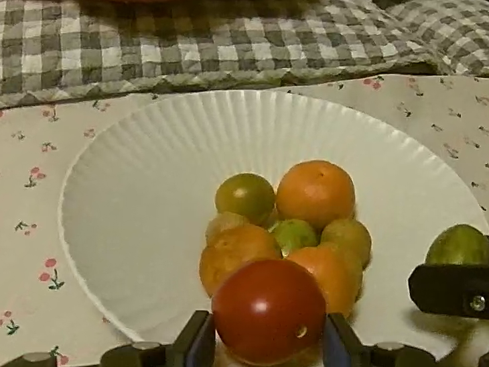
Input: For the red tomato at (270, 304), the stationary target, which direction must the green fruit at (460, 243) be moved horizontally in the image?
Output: Left.
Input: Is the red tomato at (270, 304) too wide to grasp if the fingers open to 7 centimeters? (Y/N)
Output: N.
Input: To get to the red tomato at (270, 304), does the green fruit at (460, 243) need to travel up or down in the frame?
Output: Down.
